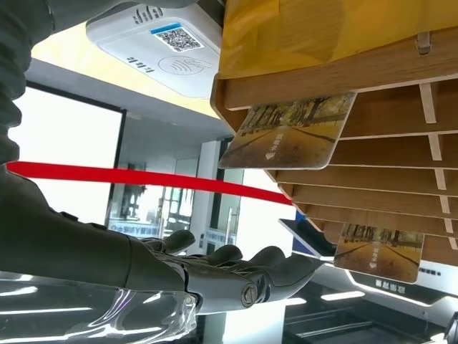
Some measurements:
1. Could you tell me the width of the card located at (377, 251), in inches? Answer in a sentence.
The width of the card located at (377, 251) is 1.3 inches.
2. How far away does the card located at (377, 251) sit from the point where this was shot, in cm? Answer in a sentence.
The z-distance from the camera to the card located at (377, 251) is 20.7 centimeters.
